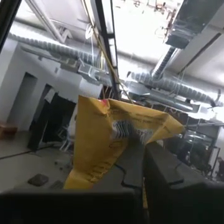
more distant of the spot at 187,150 / the crumpled sachet seen at 110,143 = spot at 187,150
the spot at 213,26 camera depth (m) = 2.67
the spot at 10,91 z distance from camera (m) = 5.38
depth to the spot at 22,118 (m) = 5.56
